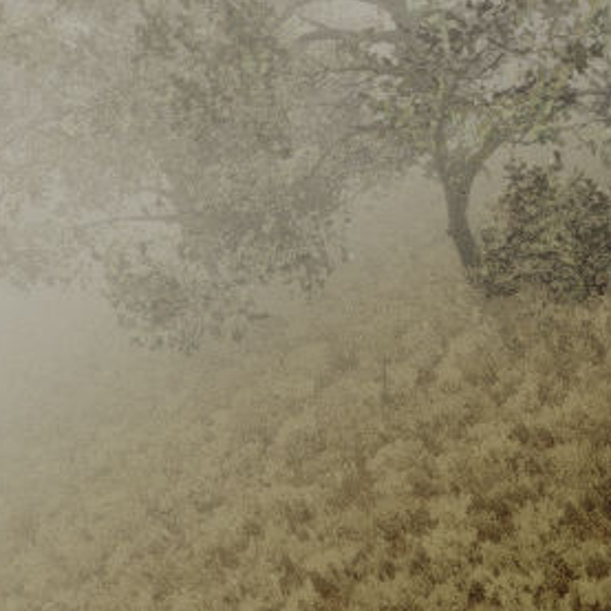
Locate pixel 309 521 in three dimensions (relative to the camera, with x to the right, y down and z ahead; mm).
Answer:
(61, 2811, 9328)

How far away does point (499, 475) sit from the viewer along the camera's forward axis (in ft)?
27.0

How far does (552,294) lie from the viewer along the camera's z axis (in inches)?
496

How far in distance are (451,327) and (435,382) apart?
1.69 m

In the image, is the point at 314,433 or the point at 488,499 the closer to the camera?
the point at 488,499

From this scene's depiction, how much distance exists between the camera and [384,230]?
2311 cm

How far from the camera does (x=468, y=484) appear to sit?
8165 mm

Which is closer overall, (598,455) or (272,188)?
(598,455)

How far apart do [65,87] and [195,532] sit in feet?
46.6

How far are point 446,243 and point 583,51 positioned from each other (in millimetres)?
9368

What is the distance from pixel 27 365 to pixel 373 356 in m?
17.1

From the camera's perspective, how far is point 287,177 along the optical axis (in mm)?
16345

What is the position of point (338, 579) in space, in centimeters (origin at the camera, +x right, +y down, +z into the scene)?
(39, 317, 832)

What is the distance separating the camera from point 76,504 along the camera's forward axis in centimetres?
1245

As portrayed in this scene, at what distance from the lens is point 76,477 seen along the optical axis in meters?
13.5

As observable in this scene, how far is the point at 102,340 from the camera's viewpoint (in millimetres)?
23519

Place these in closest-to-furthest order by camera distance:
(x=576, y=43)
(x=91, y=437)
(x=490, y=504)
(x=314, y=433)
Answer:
(x=490, y=504)
(x=576, y=43)
(x=314, y=433)
(x=91, y=437)

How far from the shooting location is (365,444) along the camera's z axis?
1032 centimetres

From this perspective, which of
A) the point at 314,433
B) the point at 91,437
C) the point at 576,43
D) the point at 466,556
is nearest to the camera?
the point at 466,556

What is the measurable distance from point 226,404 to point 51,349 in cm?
1576

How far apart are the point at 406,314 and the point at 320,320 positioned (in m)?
2.31

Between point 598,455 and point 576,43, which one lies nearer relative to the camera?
point 598,455

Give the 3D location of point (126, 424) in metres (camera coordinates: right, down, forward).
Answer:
(-3.93, 2.60, 15.67)
